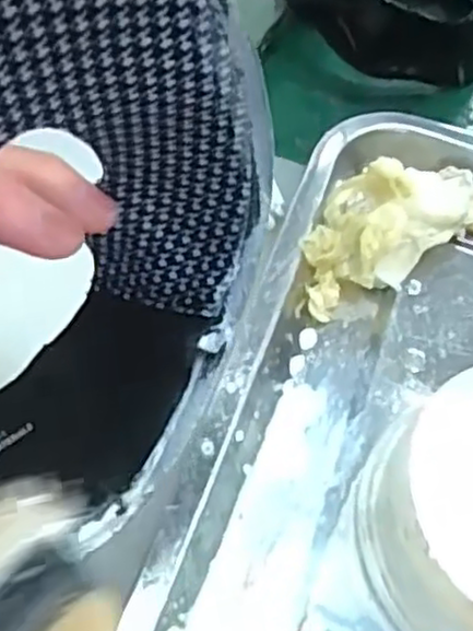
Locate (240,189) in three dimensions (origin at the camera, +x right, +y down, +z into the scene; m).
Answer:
(0.001, -0.033, 0.202)

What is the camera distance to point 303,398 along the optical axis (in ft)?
1.05

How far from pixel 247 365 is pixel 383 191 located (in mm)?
95

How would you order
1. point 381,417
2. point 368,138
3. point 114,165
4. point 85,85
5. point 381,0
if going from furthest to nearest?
point 381,0, point 368,138, point 381,417, point 114,165, point 85,85

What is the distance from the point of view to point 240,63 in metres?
0.17

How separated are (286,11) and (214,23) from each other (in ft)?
1.07

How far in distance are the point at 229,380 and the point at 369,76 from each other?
0.820 feet

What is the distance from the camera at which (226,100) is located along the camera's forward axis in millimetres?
175

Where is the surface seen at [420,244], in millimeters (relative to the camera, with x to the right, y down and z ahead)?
(78, -31, 330)

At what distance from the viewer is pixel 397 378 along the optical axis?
0.33 m

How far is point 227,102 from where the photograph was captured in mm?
175

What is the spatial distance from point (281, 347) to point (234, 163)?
0.14 meters

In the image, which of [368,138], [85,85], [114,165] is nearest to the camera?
[85,85]

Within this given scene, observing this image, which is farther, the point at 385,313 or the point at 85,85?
the point at 385,313

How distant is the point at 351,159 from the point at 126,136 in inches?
7.89

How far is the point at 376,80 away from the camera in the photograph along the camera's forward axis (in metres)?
0.47

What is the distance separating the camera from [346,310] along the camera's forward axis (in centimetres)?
34.3

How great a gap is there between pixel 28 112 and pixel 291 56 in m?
0.36

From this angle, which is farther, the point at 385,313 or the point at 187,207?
the point at 385,313

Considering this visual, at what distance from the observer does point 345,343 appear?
0.34 metres

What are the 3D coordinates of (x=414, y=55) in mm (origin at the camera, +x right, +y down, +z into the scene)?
(108, -155, 446)

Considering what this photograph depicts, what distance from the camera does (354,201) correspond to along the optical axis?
33.9 centimetres
